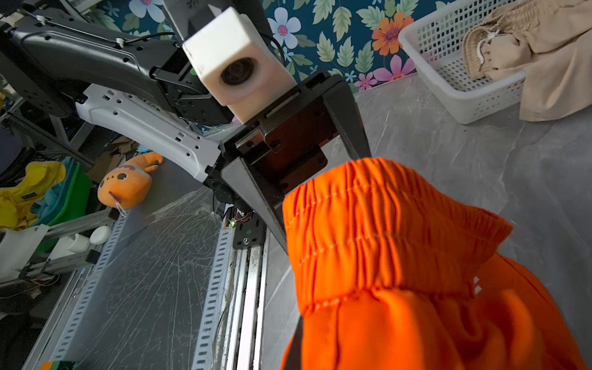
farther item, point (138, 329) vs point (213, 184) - point (138, 329)
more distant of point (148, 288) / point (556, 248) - point (148, 288)
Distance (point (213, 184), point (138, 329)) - 324 mm
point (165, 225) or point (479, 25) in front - point (479, 25)
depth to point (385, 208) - 80 mm
